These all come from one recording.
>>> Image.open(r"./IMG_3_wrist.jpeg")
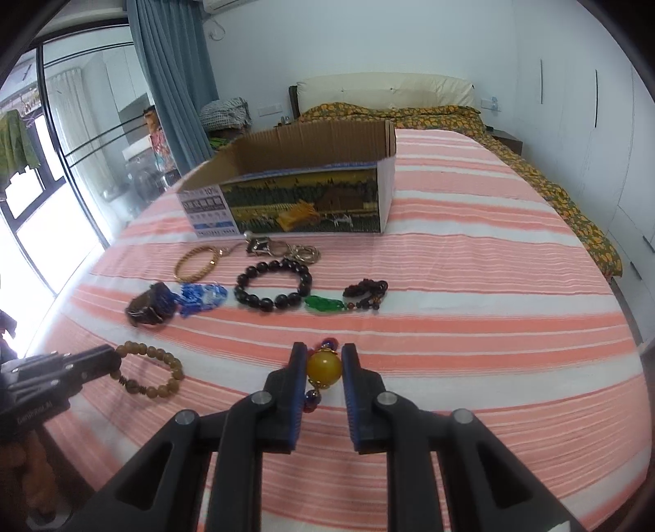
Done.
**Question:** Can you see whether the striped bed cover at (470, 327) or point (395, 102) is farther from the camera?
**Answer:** Point (395, 102) is further.

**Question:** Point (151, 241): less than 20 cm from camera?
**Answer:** No.

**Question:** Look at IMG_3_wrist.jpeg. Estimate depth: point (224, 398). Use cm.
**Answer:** It's 16.5 cm away.

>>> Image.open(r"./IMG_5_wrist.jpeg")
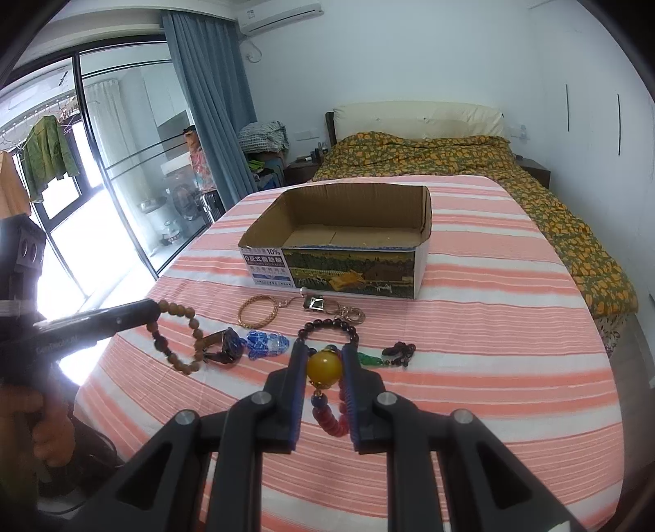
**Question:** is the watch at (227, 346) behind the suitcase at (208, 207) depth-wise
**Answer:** No.

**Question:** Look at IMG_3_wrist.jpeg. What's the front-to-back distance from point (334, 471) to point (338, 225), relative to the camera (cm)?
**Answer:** About 15.7 cm.

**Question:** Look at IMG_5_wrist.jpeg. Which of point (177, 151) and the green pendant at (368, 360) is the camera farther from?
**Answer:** Point (177, 151) is the more distant one.

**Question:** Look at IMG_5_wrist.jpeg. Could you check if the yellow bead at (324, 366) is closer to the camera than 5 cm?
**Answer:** No.

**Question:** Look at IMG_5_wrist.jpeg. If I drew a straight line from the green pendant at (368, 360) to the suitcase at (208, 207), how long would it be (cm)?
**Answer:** Around 200.0 cm.

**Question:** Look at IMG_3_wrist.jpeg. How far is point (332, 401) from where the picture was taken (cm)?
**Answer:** 15.6 cm.

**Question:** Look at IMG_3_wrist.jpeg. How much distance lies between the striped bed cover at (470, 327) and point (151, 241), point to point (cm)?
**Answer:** Approximately 48.4 cm.

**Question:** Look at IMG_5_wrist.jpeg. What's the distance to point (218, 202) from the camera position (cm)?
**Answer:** 185.0 cm or so.

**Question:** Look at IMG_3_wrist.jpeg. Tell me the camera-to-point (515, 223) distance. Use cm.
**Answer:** Approximately 25.4 cm.

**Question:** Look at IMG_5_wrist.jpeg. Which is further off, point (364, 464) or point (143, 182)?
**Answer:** Point (143, 182).

